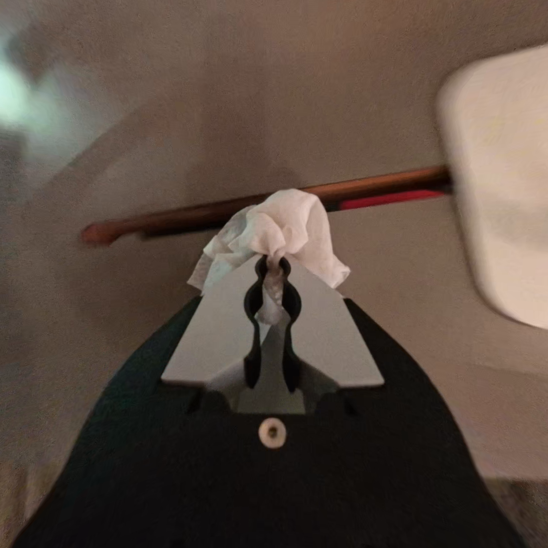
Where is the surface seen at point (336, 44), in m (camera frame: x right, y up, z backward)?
(0.048, 0.178, -0.178)

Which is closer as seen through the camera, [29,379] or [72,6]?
[29,379]

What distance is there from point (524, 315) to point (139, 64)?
1.157 ft

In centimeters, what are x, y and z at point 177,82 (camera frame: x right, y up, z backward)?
(-8.5, 16.9, -20.3)

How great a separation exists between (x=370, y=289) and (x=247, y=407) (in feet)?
0.369

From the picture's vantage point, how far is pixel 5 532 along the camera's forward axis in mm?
171

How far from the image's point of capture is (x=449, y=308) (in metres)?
0.138

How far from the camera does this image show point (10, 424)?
18.3 cm

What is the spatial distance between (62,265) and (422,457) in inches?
10.36

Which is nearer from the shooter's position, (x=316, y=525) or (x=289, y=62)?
(x=316, y=525)

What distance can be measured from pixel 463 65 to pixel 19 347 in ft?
1.312

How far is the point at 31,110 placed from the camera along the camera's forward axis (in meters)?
0.231

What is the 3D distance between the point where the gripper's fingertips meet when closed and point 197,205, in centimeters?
7.8

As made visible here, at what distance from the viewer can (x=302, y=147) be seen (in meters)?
0.171

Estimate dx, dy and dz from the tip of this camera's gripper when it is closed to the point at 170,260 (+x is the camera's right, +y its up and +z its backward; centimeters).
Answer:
(-8.1, -0.4, -2.7)

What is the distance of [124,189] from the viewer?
19.6 cm

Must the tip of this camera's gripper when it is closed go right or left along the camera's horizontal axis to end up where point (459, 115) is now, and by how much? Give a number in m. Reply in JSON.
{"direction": "right", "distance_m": 0.121}

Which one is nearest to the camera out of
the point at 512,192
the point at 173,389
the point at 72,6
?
the point at 173,389

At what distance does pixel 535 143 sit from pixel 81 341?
1.116 feet

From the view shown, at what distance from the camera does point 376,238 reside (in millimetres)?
152

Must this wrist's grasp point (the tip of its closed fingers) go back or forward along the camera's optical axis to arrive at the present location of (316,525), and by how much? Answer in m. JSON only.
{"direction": "back", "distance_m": 0.114}

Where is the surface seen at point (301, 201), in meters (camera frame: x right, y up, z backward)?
(0.017, 0.043, -0.137)

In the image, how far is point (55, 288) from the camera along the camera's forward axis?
0.638 feet

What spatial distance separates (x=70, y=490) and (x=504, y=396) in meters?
0.188

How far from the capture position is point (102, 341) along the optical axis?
0.588 ft

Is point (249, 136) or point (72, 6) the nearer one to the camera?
point (249, 136)

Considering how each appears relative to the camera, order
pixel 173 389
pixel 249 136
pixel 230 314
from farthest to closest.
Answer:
pixel 249 136 → pixel 230 314 → pixel 173 389
